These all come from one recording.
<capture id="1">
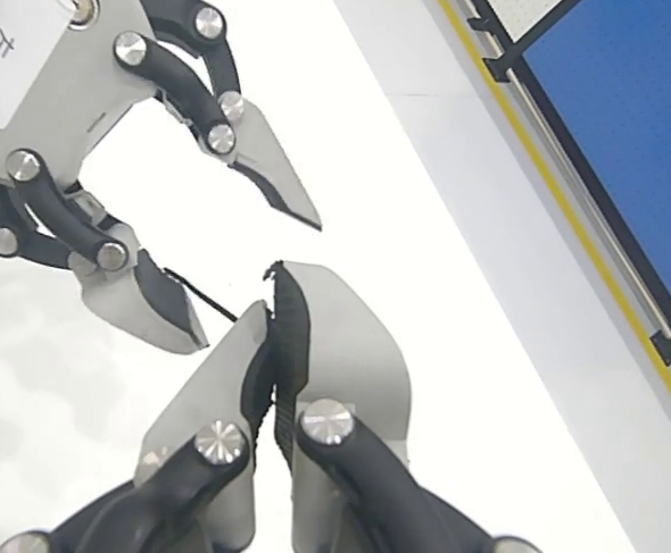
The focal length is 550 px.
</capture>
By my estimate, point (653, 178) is 7.2 feet from the camera.
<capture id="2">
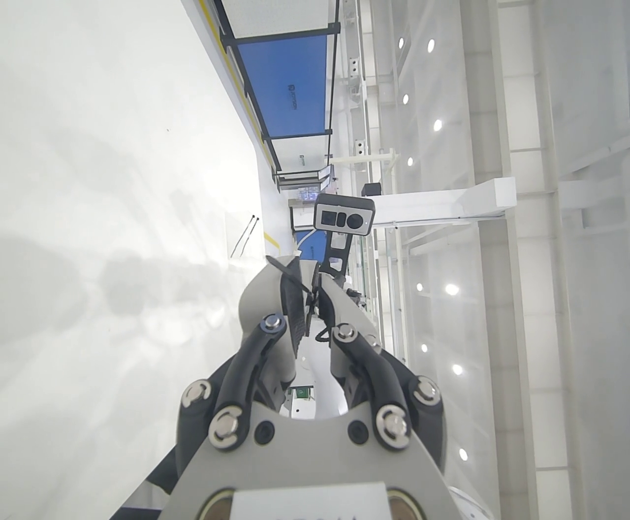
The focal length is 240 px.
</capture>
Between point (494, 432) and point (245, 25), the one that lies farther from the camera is point (494, 432).
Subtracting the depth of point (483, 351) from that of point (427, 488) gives -9.6 feet.
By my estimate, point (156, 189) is 0.8 feet from the camera.
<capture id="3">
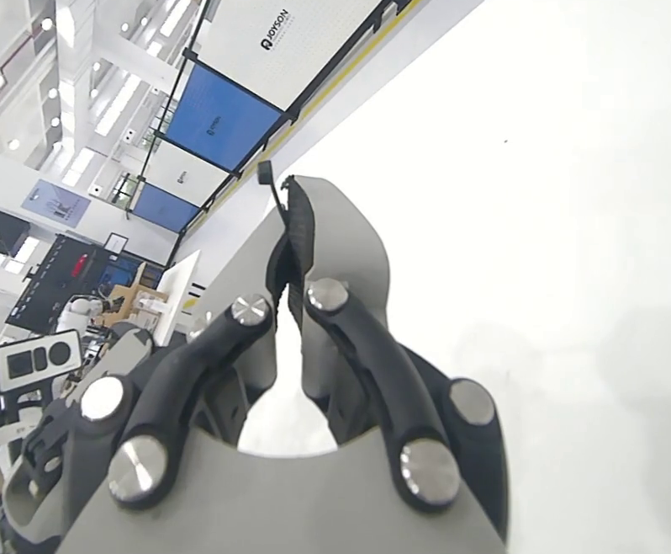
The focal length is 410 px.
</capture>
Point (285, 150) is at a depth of 9.9 feet.
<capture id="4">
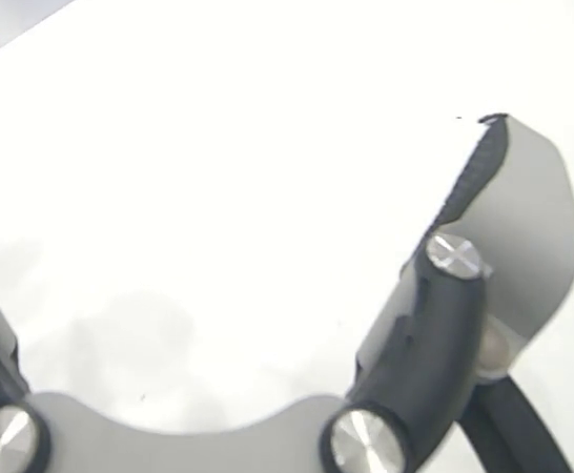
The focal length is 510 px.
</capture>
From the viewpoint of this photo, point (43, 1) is 7.7 feet away.
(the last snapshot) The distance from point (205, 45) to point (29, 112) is 0.6 feet.
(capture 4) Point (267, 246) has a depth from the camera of 0.9 feet.
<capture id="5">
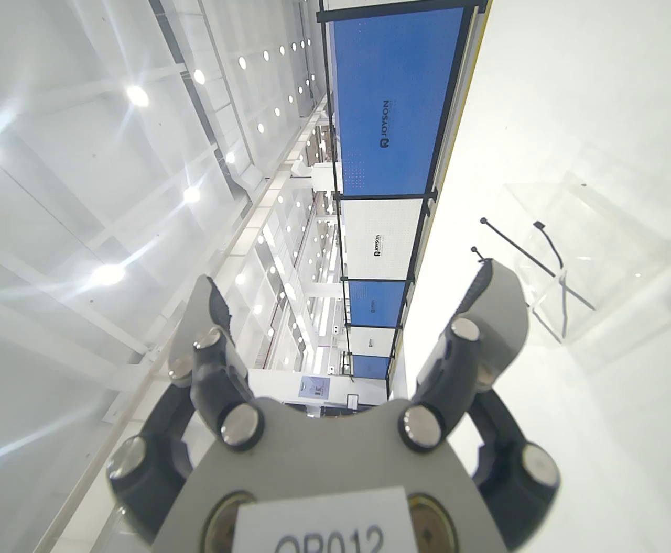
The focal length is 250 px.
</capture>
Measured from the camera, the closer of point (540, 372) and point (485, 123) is point (540, 372).
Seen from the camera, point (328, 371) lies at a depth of 20.7 feet.
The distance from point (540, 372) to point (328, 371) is 22.1 feet.
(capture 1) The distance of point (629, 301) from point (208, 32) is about 7.9 feet.
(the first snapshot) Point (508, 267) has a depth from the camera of 6.1 feet.
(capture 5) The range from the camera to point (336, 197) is 8.8 feet.
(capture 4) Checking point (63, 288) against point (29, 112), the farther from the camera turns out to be point (29, 112).
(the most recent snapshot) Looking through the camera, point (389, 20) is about 5.4 feet away.
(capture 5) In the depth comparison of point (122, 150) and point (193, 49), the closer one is point (122, 150).
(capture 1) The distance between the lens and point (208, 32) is 0.5 feet.
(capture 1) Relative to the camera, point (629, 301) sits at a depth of 7.3 feet.
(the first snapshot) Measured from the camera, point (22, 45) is 0.4 feet away.
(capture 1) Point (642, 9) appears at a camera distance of 6.9 feet.
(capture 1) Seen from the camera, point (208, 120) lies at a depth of 0.5 feet.
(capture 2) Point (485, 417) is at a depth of 9.6 feet.
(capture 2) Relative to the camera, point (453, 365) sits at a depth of 11.6 feet.
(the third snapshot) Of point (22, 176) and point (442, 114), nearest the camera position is point (442, 114).
